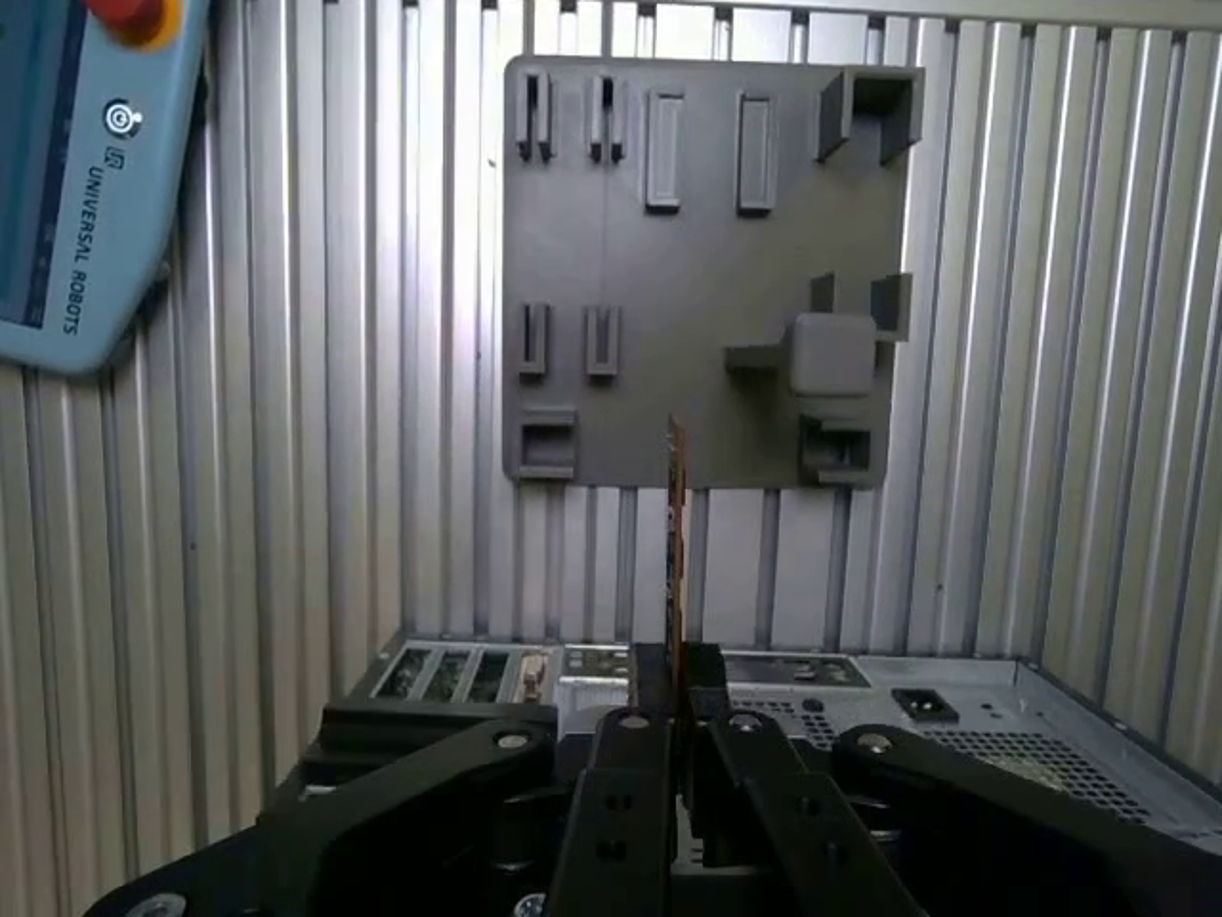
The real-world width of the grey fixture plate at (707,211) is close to 20 centimetres.
